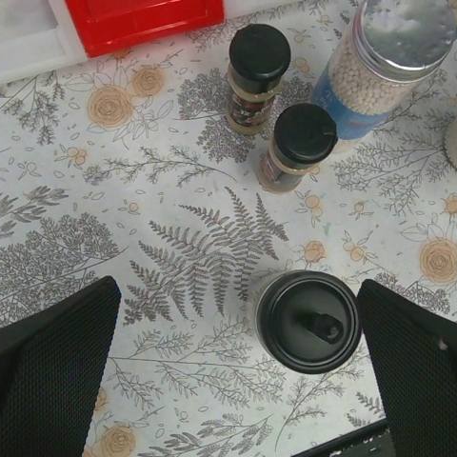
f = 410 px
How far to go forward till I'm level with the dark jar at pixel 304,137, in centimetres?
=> The along-axis distance from the fingertips to the dark jar at pixel 304,137 works out to 13.4 cm.
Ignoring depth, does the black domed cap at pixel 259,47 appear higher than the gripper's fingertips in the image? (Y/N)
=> Y.
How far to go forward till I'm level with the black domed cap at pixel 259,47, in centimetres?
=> The along-axis distance from the fingertips to the black domed cap at pixel 259,47 works out to 18.3 cm.
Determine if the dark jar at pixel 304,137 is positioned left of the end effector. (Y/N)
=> N
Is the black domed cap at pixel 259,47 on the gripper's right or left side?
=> With the gripper as reference, the black domed cap at pixel 259,47 sits to the right.
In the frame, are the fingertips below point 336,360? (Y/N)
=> N.
